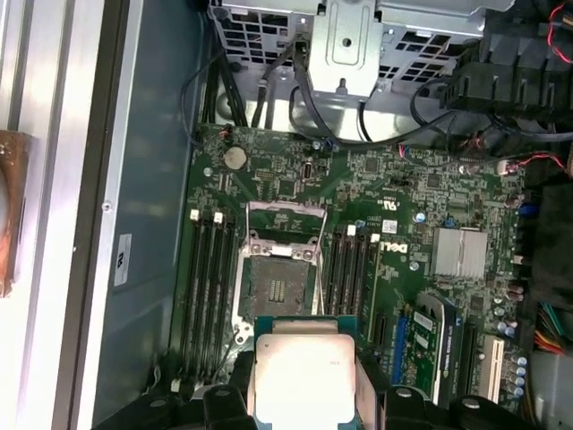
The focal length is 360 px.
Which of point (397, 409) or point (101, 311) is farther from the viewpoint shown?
point (101, 311)

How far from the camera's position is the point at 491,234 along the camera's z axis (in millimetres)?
321

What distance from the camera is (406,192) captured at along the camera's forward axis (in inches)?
12.66

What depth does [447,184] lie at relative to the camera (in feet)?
1.056

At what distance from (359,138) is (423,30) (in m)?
0.109

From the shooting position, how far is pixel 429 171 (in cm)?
32.2

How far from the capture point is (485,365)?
311 mm

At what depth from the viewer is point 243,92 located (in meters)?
0.340

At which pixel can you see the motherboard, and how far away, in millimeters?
(421, 197), 322 millimeters

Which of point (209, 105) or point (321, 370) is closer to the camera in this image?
point (321, 370)

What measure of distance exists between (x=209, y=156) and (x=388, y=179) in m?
0.163

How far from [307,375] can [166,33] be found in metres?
0.214

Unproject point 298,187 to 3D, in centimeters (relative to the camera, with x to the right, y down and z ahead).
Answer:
(1.2, -2.9, 32.1)

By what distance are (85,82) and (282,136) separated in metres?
0.200

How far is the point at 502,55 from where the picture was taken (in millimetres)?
248

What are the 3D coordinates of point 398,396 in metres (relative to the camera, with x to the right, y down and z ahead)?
(0.035, 0.054, 0.107)

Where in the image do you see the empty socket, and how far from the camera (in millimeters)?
(279, 285), 317 millimeters

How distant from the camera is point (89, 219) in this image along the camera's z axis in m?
0.168

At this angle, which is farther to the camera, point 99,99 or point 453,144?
point 453,144
